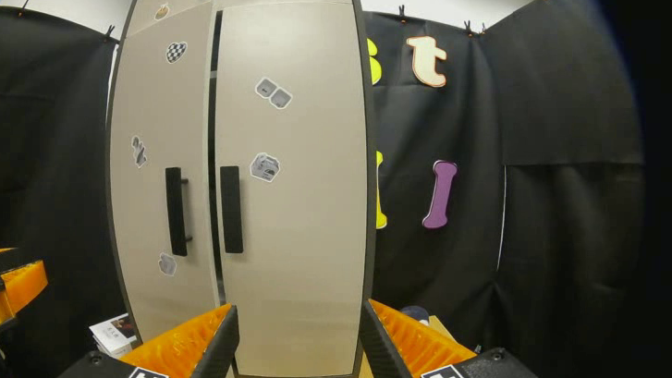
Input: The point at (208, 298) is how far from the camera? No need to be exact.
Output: The camera sees the point at (208, 298) at a depth of 398 mm.
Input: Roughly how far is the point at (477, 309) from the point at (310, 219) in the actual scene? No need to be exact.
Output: The distance of the point at (477, 309) from the point at (310, 219) is about 1142 mm.
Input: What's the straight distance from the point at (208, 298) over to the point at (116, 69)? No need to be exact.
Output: The direct distance between the point at (208, 298) and the point at (116, 69) works out to 545 mm.
